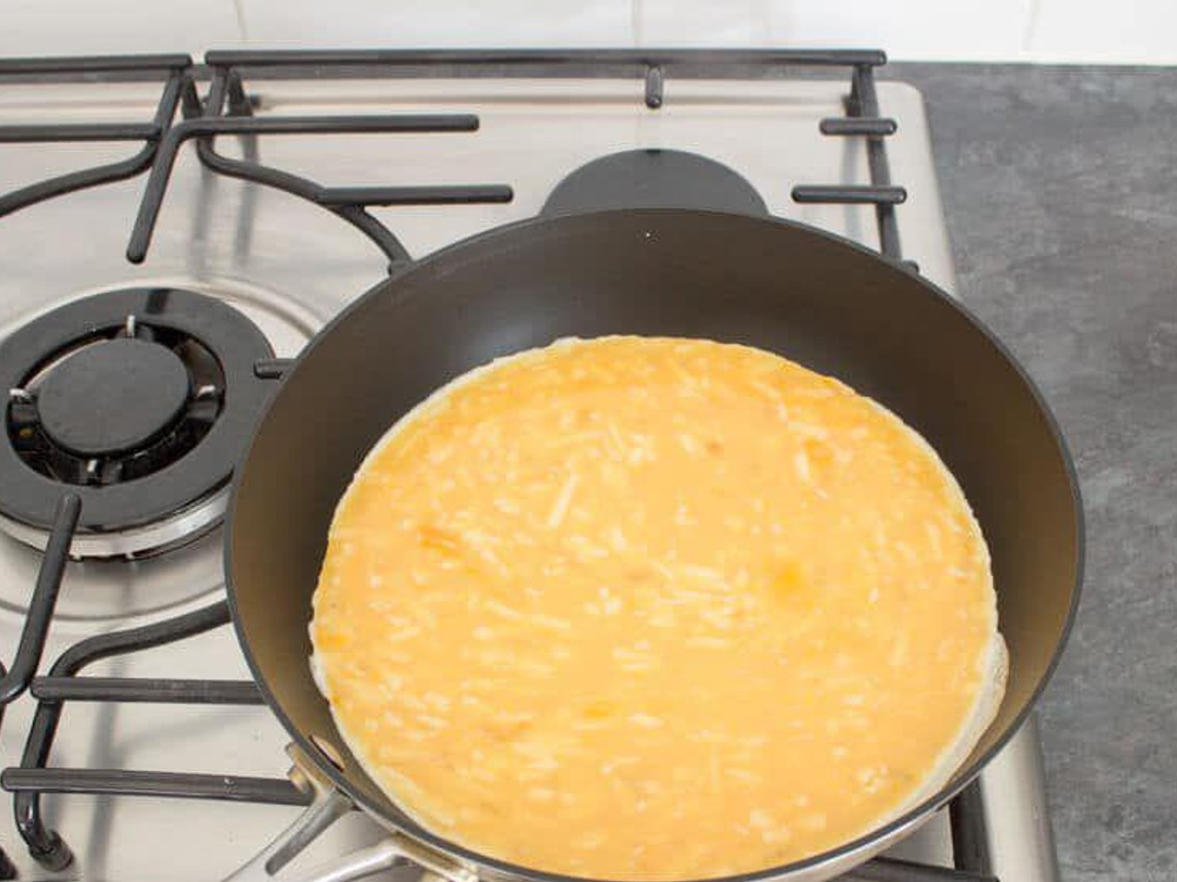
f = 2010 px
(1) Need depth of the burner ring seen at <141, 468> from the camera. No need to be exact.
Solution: 77 centimetres
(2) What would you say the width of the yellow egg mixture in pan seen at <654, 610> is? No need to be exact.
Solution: 25 centimetres
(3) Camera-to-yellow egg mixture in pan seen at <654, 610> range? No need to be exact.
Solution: 74 centimetres
